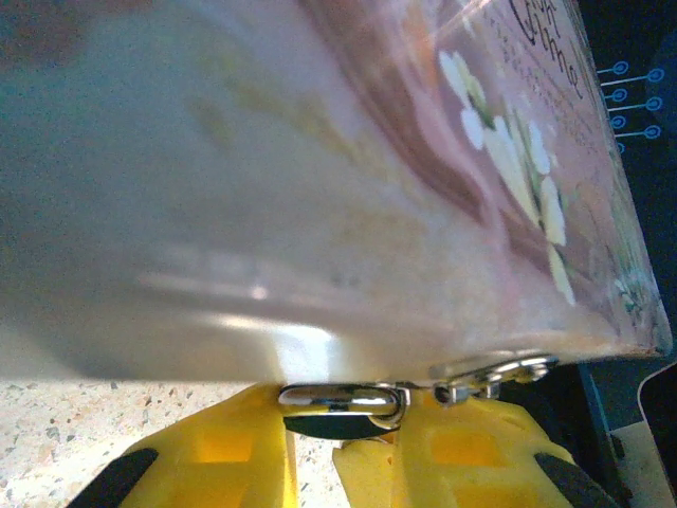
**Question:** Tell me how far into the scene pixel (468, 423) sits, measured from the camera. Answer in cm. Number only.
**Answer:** 7.0

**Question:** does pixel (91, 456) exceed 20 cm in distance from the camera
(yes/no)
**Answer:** No.

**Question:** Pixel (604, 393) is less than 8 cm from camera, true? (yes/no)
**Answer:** No.

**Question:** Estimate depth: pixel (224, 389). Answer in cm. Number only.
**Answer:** 18.0

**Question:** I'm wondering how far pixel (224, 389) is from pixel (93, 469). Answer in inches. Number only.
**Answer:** 2.2

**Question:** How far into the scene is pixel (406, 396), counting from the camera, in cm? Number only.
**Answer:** 7.9

